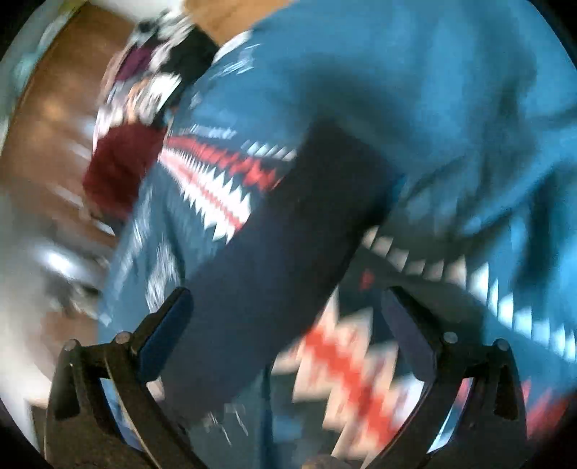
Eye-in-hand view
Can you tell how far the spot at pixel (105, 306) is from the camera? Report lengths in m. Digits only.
0.81
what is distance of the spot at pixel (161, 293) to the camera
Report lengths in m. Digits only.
0.33
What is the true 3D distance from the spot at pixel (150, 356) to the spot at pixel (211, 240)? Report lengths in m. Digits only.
0.23
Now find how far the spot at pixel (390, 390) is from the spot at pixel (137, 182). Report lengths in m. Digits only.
1.51
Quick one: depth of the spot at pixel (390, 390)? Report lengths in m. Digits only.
0.10
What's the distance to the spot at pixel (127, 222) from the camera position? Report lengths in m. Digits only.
0.95
